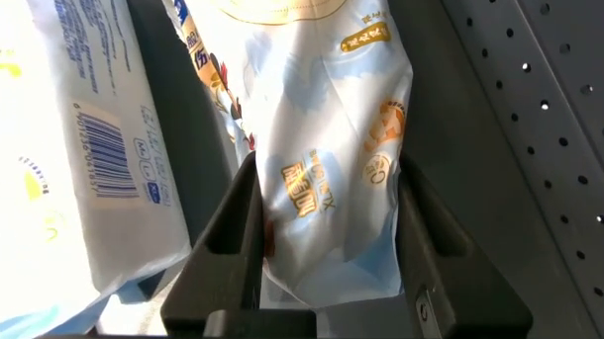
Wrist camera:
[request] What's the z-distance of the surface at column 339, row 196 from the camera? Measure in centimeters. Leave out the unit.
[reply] 9.4
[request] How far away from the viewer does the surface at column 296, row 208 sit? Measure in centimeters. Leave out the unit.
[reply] 9.7
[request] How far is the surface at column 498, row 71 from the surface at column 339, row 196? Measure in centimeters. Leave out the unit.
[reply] 18.8
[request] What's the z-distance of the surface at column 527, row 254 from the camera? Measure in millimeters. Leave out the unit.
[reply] 222
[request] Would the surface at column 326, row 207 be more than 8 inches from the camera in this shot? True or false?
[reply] False.
